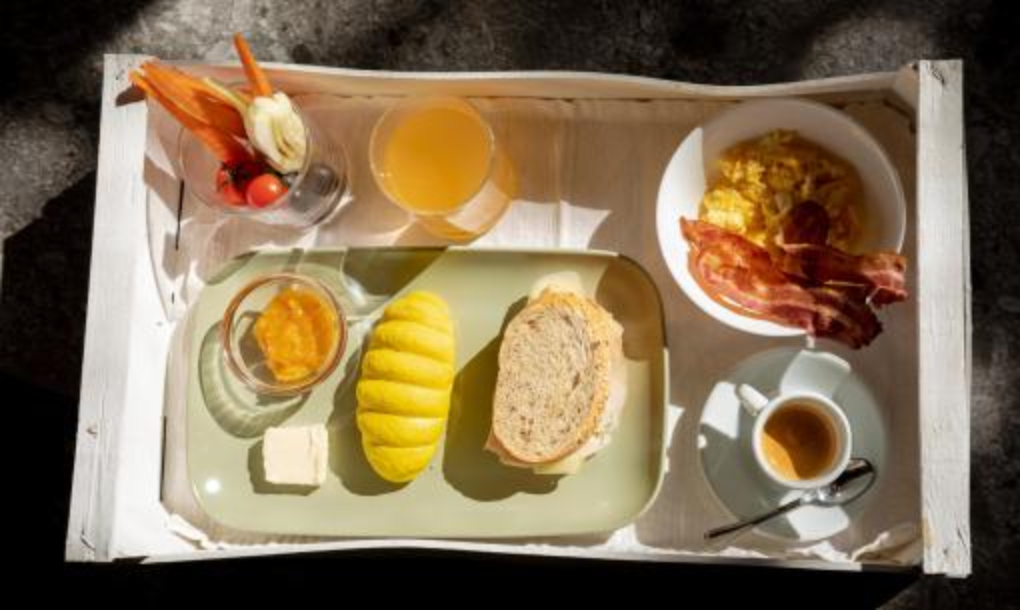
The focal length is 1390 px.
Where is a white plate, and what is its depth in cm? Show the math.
Position in the image: (755, 125)
Edges: (657, 219), (885, 155)
Span in the image = √((885 − 657)² + (219 − 155)²) = 237 px
True span ≈ 16.0 cm
Depth = focal length × true span ÷ span in the image = 1390 × 16.0 ÷ 237 = 93.8 cm
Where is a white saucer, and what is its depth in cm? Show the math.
Position in the image: (737, 443)
Edges: (747, 517), (827, 353)
Span in the image = √((827 − 747)² + (517 − 353)²) = 182 px
True span ≈ 12.6 cm
Depth = focal length × true span ÷ span in the image = 1390 × 12.6 ÷ 182 = 96.2 cm
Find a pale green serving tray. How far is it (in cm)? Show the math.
Position in the image: (461, 457)
Edges: (189, 421), (665, 393)
Span in the image = √((665 − 189)² + (421 − 393)²) = 477 px
True span ≈ 33.3 cm
Depth = focal length × true span ÷ span in the image = 1390 × 33.3 ÷ 477 = 97.0 cm
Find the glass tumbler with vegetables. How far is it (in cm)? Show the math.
Position in the image: (249, 145)
Edges: (143, 65), (333, 211)
Span in the image = √((333 − 143)² + (211 − 65)²) = 240 px
True span ≈ 16.2 cm
Depth = focal length × true span ÷ span in the image = 1390 × 16.2 ÷ 240 = 93.8 cm
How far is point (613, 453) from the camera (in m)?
0.957
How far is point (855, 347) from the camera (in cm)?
93.8
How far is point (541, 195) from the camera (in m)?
1.001
